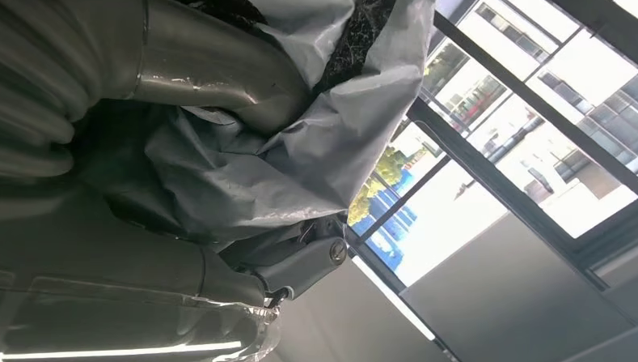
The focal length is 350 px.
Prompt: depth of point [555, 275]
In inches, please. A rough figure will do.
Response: 103 inches.

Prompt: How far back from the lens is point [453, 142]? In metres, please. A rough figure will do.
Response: 2.74 metres.

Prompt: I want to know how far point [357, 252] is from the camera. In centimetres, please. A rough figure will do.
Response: 353 centimetres.

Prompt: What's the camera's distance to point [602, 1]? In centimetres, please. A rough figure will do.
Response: 210 centimetres.

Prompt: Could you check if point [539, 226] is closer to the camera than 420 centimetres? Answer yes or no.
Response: Yes.

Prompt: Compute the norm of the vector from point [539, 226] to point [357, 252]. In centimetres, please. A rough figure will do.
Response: 162 centimetres.

